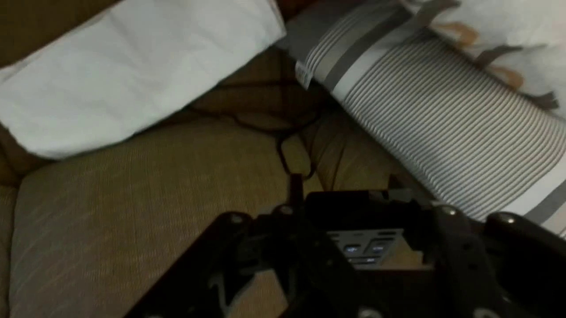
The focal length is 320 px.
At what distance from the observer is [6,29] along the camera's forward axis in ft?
1.517

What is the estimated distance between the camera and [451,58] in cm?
54.3

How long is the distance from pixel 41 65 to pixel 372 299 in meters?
0.598

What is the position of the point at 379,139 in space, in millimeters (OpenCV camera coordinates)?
(175, -38, 603)

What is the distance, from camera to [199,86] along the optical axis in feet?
1.901

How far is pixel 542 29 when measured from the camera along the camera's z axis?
418 mm

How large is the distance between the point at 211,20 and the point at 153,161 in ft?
0.845

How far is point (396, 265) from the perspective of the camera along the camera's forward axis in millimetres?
563

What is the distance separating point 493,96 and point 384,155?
204 millimetres

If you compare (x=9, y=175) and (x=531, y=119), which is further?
(x=9, y=175)

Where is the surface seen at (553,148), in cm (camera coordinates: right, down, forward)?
(42.2, -1.9, 51.1)

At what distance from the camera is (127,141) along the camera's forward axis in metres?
0.578

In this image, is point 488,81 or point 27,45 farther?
point 488,81

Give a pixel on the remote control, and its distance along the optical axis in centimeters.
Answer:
(346, 210), 14.2 centimeters

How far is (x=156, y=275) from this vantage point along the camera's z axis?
43.9cm

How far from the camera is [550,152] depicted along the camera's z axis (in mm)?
510

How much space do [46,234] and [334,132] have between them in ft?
1.751
